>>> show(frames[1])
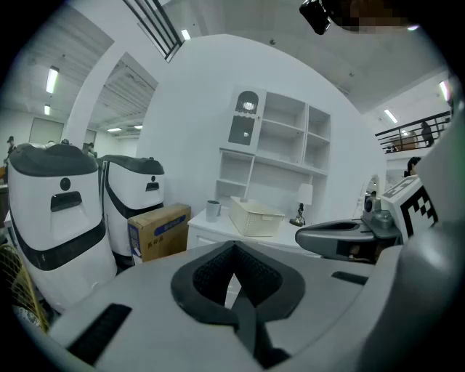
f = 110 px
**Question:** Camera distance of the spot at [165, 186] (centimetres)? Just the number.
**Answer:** 123

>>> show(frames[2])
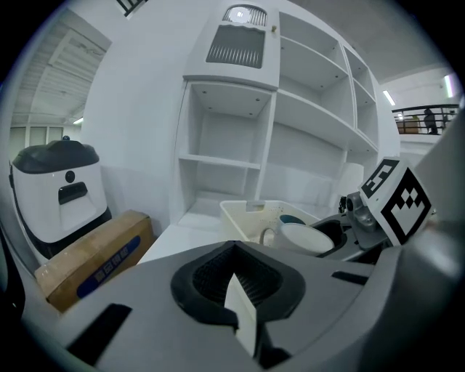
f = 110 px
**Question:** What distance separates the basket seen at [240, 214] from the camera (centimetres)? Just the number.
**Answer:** 32

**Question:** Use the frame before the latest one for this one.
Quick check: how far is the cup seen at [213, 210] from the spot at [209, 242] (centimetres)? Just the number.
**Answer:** 18

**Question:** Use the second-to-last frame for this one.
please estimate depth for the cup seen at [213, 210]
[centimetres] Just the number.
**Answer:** 62

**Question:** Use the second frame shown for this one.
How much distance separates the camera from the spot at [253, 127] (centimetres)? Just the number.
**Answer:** 50

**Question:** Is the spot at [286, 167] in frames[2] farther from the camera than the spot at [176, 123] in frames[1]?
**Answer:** No

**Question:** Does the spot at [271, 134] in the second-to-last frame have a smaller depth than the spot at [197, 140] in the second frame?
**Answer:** No

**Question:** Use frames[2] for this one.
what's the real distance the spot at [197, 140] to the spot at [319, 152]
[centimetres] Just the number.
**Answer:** 71

